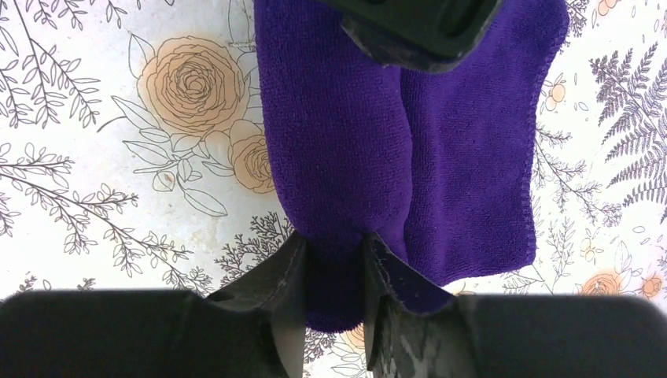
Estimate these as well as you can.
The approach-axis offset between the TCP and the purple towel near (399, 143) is 1 cm.
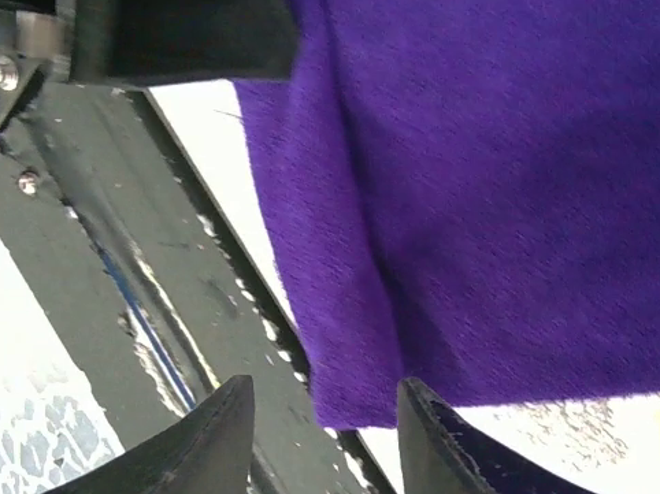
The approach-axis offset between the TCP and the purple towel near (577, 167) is 5 cm.
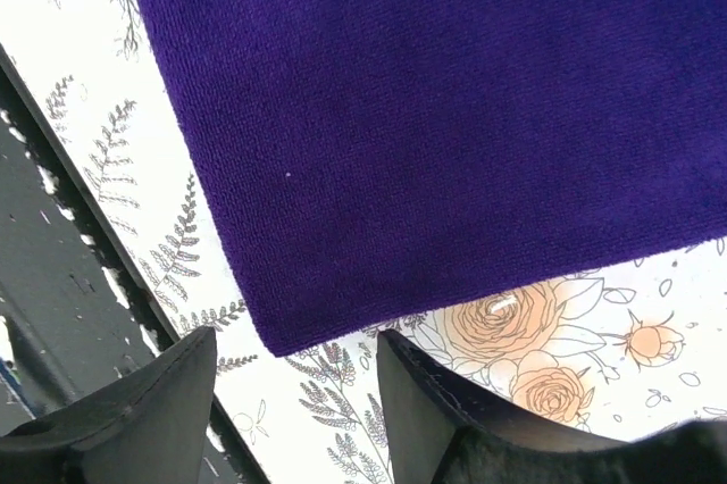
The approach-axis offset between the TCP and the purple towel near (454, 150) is 4 cm.
